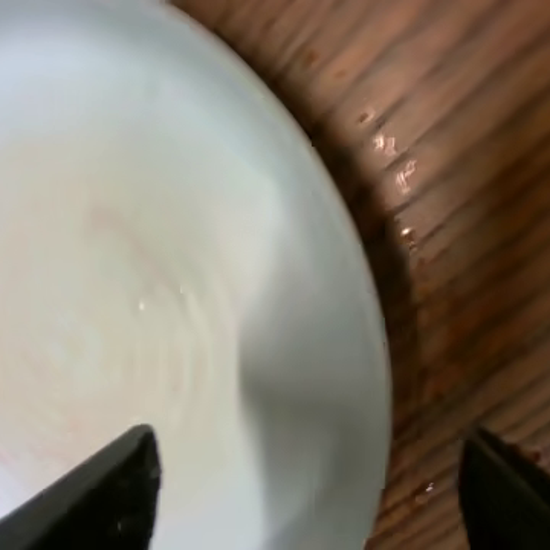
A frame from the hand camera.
Prompt: What lateral and vertical jog brings the TCP onto the line toward the plate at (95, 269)? Roughly is fine.
Response: The planar move that aligns the end effector with the plate is 6 cm left and 2 cm up.

Prompt: Would moving the gripper 10 cm in its pointing direction leave it still before the plate?
Response: no

